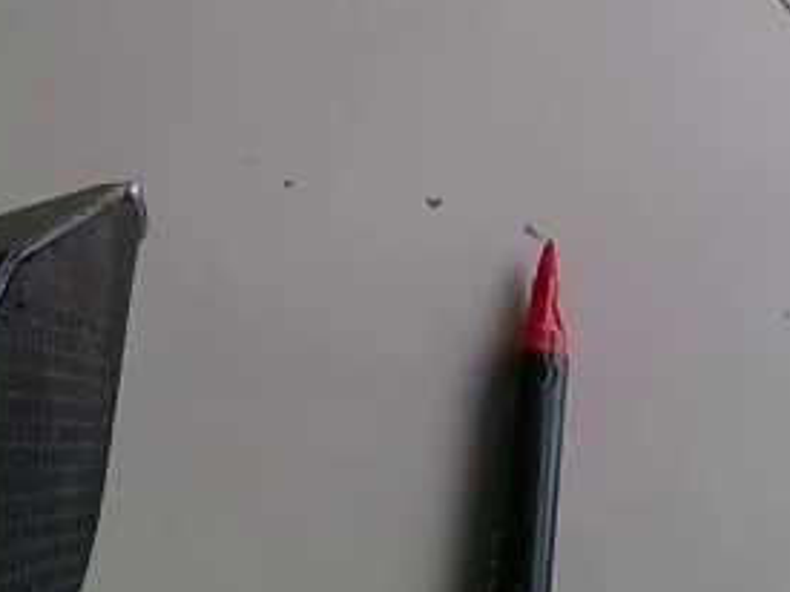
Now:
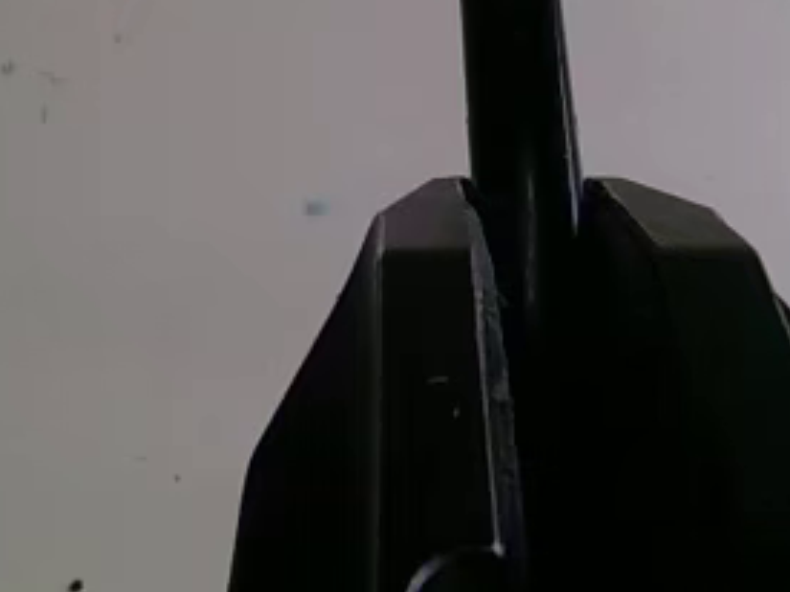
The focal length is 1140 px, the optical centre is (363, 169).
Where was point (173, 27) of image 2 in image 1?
out of view
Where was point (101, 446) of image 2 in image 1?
out of view
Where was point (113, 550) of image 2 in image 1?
out of view
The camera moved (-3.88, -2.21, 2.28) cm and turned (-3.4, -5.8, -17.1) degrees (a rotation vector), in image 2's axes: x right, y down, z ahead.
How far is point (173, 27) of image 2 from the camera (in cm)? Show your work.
Match in image 1: out of view, so can't triangulate
Estimated depth ≈ 21.2 cm
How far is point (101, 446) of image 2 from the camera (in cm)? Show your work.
Match in image 1: out of view, so can't triangulate
Estimated depth ≈ 17.1 cm
